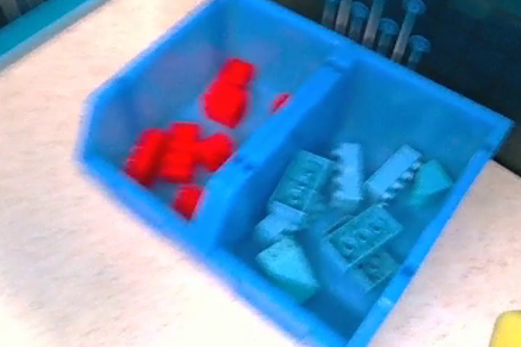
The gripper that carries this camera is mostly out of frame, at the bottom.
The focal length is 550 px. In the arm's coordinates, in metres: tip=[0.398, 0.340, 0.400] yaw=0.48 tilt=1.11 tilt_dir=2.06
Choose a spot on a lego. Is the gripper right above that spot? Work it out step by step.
Lego: pixel (282, 262)
Where the gripper would land: below the image
Offset right in the image ≈ 0.051 m
Offset up in the image ≈ 0.171 m
Image right, in the arm's axes = (cos(yaw), sin(yaw)) = (cos(0.48), sin(0.48)) = (0.887, 0.462)
Image up, in the arm's axes = (-sin(yaw), cos(yaw)) = (-0.462, 0.887)
Move = offset right × image right + offset up × image up = 0.051 × (0.887, 0.462) + 0.171 × (-0.462, 0.887) = (-0.034, 0.175) m
Target = tip + move = (0.398, 0.340) + (-0.034, 0.175) = (0.364, 0.515) m
Length of the move = √((-0.034)² + 0.175²) = 0.178 m
Lined up (within 0.02 m)? 0.178 ≥ 0.02, so no
